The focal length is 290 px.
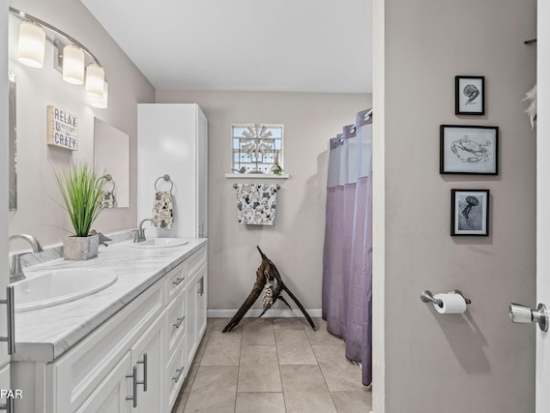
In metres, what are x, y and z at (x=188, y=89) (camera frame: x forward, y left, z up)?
(3.09, 0.94, 1.25)

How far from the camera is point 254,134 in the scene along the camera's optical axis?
10.4ft

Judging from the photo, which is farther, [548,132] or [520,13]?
[520,13]

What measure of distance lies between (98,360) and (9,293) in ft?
1.39

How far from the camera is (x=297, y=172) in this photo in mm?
3184

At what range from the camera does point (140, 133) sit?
2662 millimetres

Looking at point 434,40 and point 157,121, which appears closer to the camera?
point 434,40

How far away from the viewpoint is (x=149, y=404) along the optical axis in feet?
4.02

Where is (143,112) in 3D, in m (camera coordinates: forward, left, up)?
(2.66, 1.22, 0.87)

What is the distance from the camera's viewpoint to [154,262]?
1468 mm

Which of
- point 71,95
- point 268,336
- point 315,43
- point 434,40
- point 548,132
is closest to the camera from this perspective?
point 548,132

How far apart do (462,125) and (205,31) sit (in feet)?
5.83

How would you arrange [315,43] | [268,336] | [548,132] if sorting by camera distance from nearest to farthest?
[548,132] < [315,43] < [268,336]

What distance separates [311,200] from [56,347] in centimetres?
273

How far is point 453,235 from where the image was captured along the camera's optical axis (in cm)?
136

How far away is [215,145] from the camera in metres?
3.14

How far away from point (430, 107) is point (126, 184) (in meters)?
2.23

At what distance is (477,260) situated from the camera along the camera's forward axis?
1377mm

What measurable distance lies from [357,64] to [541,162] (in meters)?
2.22

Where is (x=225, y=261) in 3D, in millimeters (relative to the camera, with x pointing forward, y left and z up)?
(3125, 535, -593)

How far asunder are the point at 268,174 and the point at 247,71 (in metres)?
1.01

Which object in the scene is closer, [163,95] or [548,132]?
[548,132]

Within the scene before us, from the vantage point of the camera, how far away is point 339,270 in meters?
2.70
